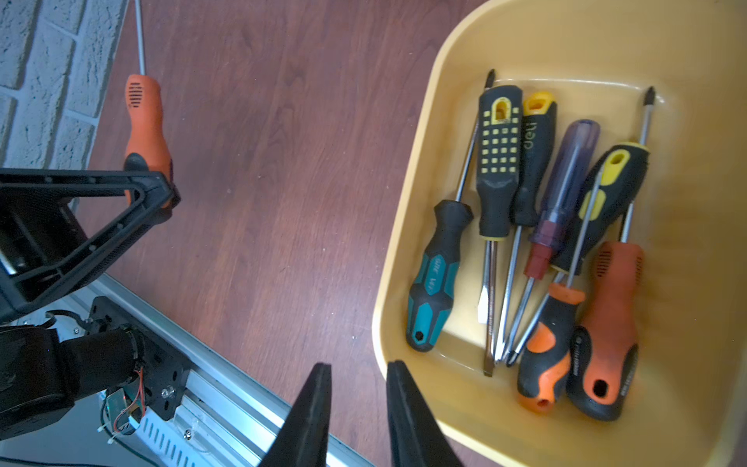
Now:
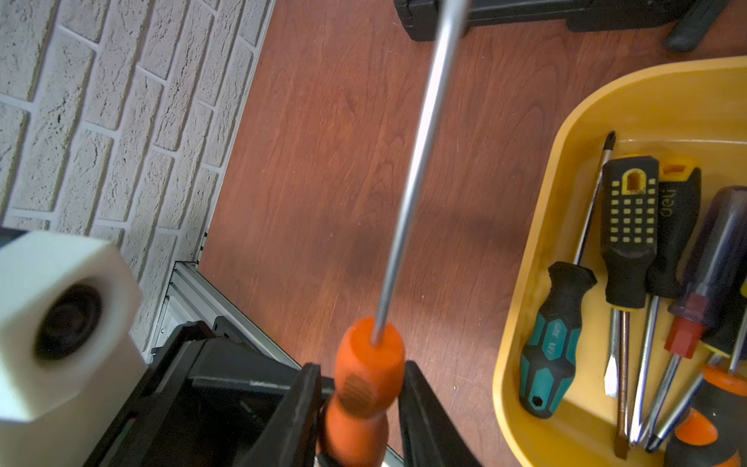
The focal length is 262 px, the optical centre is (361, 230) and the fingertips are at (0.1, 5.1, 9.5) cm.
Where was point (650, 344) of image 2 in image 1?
[513, 271]
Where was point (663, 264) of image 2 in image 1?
[525, 195]
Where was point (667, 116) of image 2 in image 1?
[534, 51]
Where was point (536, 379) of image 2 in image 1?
[418, 314]
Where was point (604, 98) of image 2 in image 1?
[478, 22]
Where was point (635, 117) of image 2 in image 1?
[511, 52]
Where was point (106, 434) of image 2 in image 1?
out of view
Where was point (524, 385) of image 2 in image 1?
[409, 322]
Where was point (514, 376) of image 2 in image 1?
[402, 315]
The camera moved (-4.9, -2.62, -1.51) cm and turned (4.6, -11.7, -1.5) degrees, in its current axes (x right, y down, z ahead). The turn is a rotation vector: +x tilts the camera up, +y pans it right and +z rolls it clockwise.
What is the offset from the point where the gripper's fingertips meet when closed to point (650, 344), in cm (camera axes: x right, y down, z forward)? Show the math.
Same point in image 1: (513, 271)
Lens distortion: small
Corrected for the turn = (513, 271) rotated by (-4.6, 11.7, 1.5) degrees = (598, 307)
Parallax in x = 598 - 650 = -52 px
Pixels from centre = 598 - 361 = 237 px
Depth = (focal length * move right - pixels from centre * move ahead) / parallax = (262 * (-4.9) - 237 * (-1.51)) / (-52) = (-1283.8 - (-357.87)) / (-52) = -925.93 / (-52) = 17.8 cm
Right of the camera ≈ 19.7 cm
Down from the camera ≈ 7.2 cm
From the fingertips = (right, down, depth) - fingertips = (19.7, 7.2, 17.8) - (0.1, 5.1, 9.5) = (19.6, 2.1, 8.3) cm
Between the fingers? no
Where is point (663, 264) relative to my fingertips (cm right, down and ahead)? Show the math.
Same point in image 1: (525, 195)
Lens distortion: small
Corrected for the turn = (525, 195) rotated by (-4.6, 11.7, 1.5) degrees = (611, 218)
Parallax in x = 611 - 663 = -52 px
Pixels from centre = 611 - 361 = 250 px
Depth = (focal length * move right - pixels from centre * move ahead) / parallax = (262 * (-4.9) - 250 * (-1.51)) / (-52) = (-1283.8 - (-377.5)) / (-52) = -906.3 / (-52) = 17.4 cm
Right of the camera = (x - centre x) * depth / focal length = (663 - 361) * 17.4 / 262 = 20.1 cm
Down from the camera = (y - centre y) * depth / focal length = (264 - 230) * 17.4 / 262 = 2.3 cm
From the fingertips = (right, down, depth) - fingertips = (20.1, 2.3, 17.4) - (0.1, 5.1, 9.5) = (20.0, -2.8, 7.9) cm
Between the fingers? no
